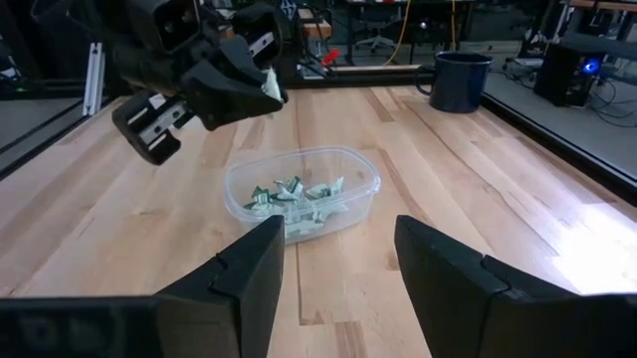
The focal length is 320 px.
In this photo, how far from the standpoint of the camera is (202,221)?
329 millimetres

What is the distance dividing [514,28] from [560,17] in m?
0.884

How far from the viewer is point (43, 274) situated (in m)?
0.269

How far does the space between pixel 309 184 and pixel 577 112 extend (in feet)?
10.017

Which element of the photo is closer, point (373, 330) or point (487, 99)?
point (373, 330)

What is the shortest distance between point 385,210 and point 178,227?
0.213 metres

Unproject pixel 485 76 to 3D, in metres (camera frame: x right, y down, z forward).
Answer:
(0.291, -0.176, 0.557)

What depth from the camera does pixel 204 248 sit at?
0.977 feet

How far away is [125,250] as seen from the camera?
295mm

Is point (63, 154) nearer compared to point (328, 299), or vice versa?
point (328, 299)

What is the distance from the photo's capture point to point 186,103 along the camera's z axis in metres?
0.260

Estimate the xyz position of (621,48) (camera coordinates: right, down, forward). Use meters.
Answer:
(2.371, -1.007, 2.499)

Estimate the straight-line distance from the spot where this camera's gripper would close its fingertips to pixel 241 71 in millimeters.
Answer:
174

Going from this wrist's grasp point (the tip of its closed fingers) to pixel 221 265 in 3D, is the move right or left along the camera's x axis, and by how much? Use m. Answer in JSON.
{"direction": "left", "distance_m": 0.031}

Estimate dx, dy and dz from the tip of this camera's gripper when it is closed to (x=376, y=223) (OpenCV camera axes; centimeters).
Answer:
(4.9, 2.8, 21.6)

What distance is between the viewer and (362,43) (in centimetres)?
352.3

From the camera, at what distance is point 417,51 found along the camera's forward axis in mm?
3595

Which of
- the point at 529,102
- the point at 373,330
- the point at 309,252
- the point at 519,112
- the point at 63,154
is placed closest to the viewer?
the point at 373,330

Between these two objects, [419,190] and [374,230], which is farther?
[419,190]

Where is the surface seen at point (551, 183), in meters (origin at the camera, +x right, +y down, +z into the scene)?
(0.279, 0.007, 0.381)

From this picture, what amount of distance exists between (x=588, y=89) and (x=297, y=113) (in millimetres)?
3105

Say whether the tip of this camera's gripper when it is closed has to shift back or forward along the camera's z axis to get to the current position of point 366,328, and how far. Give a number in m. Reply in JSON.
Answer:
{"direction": "forward", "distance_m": 0.120}

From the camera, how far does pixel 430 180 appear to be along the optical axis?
0.391 meters

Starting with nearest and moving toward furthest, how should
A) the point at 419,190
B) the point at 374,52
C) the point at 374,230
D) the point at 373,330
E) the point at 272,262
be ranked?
the point at 272,262 → the point at 373,330 → the point at 374,230 → the point at 419,190 → the point at 374,52

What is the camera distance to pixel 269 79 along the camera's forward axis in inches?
9.31

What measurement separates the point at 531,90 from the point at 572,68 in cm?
45.4

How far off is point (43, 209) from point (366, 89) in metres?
0.576
